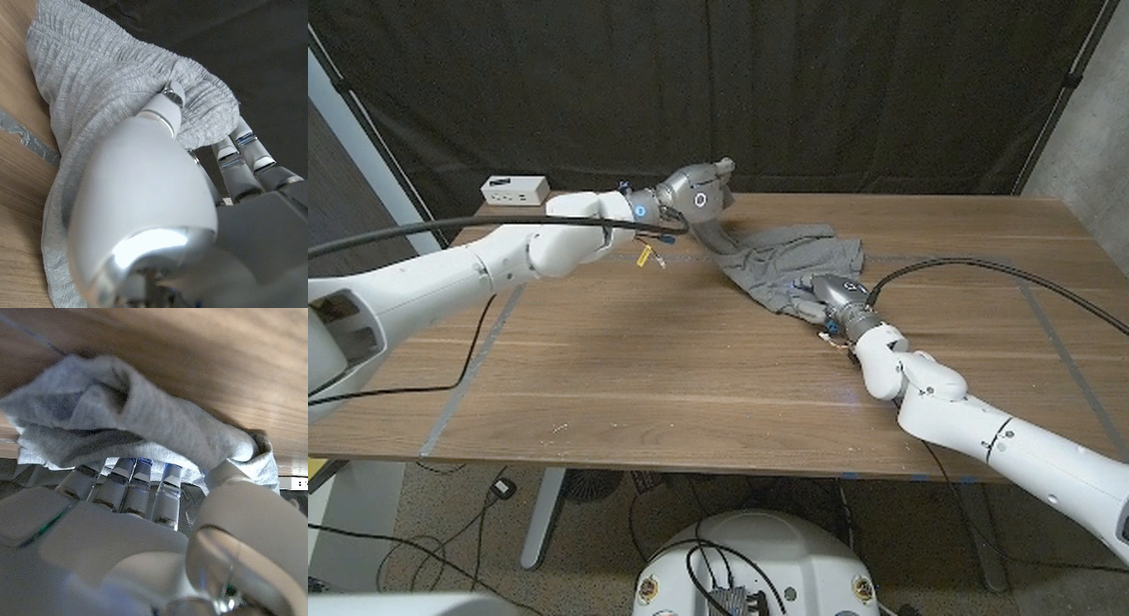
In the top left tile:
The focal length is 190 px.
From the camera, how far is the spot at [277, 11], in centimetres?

Around 30.8 centimetres.

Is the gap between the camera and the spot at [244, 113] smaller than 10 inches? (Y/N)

N.

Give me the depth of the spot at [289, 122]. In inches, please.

Around 18.5 inches.

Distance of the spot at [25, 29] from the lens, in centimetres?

Around 25.8 centimetres.

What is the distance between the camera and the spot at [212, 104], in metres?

Around 0.123 metres.

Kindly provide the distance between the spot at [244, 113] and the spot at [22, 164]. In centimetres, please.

Around 46.0 centimetres.

